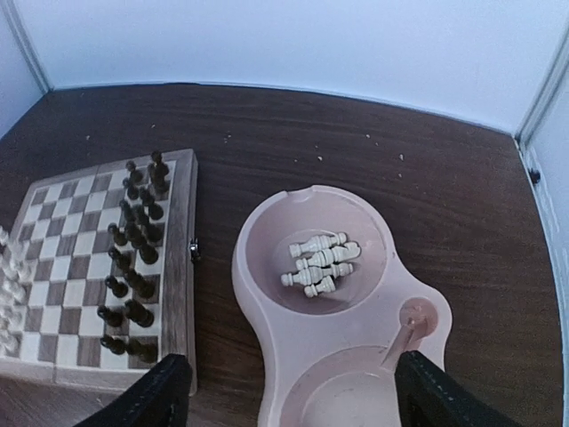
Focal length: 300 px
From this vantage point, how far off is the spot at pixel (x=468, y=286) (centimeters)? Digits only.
27.4
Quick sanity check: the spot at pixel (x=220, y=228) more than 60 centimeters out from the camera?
No.
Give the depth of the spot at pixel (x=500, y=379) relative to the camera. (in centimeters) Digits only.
21.1
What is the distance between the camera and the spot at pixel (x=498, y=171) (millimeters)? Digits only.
376
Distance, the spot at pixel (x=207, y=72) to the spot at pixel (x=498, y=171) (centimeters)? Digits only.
54.3
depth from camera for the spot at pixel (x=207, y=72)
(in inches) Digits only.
21.0
